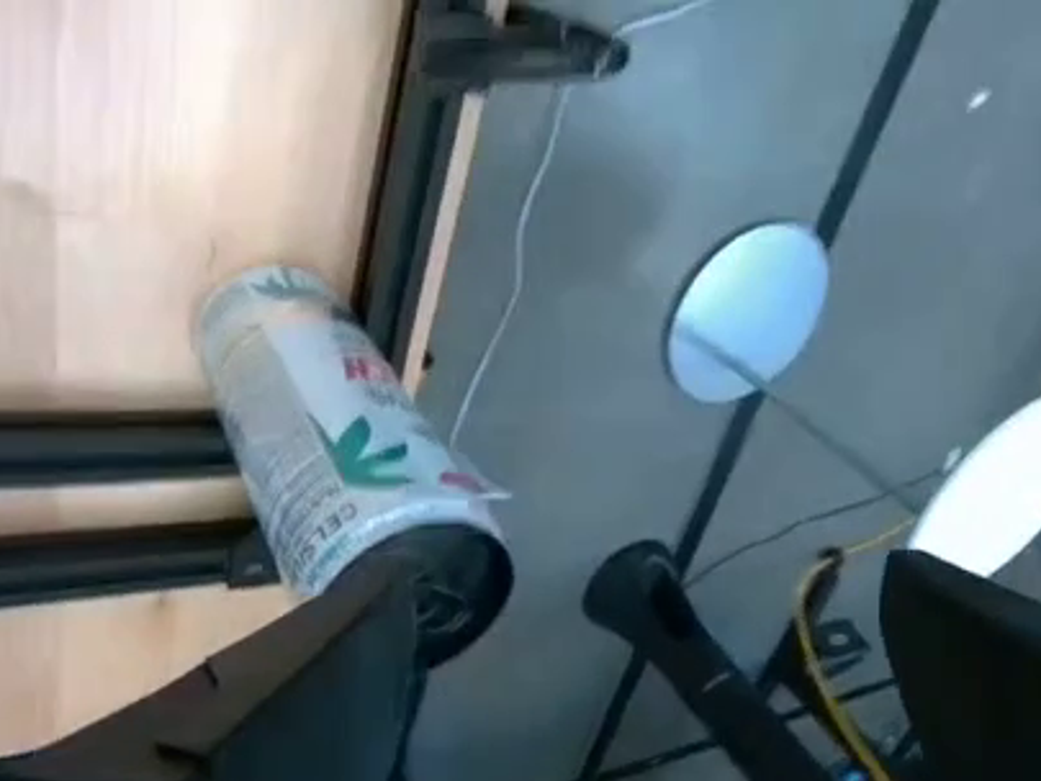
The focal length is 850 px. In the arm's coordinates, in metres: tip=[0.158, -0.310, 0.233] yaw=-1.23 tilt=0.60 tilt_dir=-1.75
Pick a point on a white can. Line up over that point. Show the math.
White can: pixel (355, 479)
Where the gripper would land: (220, 139)
Offset right in the image ~ -0.008 m, after correcting for the viewing angle (in raw pixels, the point is right of the landing spot)
Offset up in the image ~ -0.048 m
Image right, in the arm's axes = (cos(yaw), sin(yaw)) = (cos(-1.23), sin(-1.23)) = (0.334, -0.942)
Image up, in the arm's axes = (-sin(yaw), cos(yaw)) = (0.942, 0.334)
Move = offset right * image right + offset up * image up = -0.008 * (0.334, -0.942) + (-0.048) * (0.942, 0.334) = (-0.048, -0.008) m
Target = tip + move = (0.158, -0.310) + (-0.048, -0.008) = (0.110, -0.318) m
Length of the move = sqrt((-0.048)**2 + (-0.008)**2) = 0.049 m
Lined up before moving (within 0.02 m)? 0.049 >= 0.02, so no
